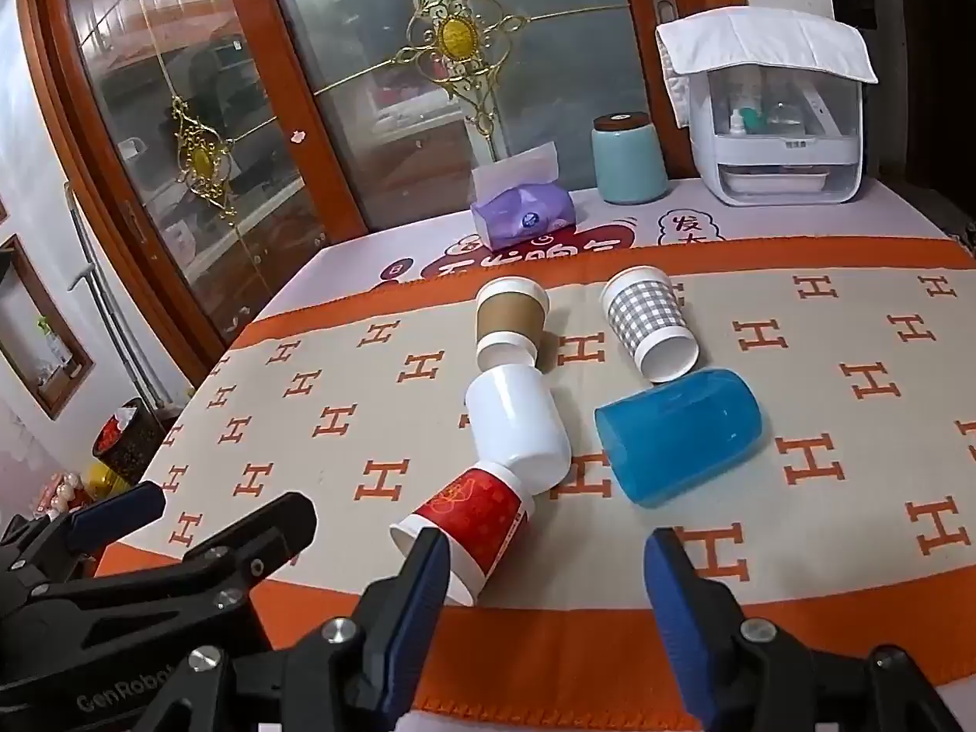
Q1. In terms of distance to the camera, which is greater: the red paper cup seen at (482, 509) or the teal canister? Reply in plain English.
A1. The teal canister is the more distant one.

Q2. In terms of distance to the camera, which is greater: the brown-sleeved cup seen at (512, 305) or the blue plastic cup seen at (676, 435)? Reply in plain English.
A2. The brown-sleeved cup is the more distant one.

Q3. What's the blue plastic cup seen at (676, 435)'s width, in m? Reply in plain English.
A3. Maybe 0.071m.

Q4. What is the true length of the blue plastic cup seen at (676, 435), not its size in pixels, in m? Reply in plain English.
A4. 0.111m, roughly.

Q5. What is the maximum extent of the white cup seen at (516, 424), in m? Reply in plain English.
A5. 0.101m.

